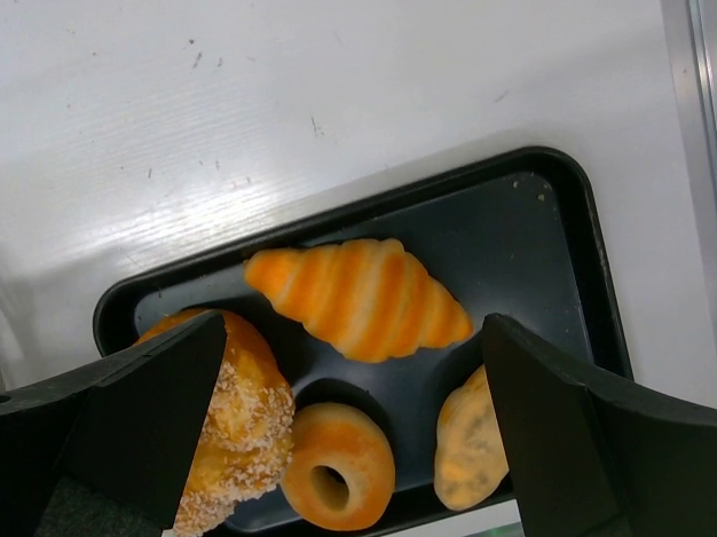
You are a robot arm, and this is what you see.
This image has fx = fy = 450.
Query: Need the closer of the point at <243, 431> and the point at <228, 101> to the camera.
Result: the point at <243, 431>
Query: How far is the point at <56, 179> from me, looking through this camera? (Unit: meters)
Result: 0.306 meters
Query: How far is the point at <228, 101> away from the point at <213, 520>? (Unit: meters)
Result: 0.258 meters
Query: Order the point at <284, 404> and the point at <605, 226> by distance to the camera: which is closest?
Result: the point at <284, 404>
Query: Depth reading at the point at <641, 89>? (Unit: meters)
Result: 0.288 meters
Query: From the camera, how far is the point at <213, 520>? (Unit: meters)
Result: 0.262 meters
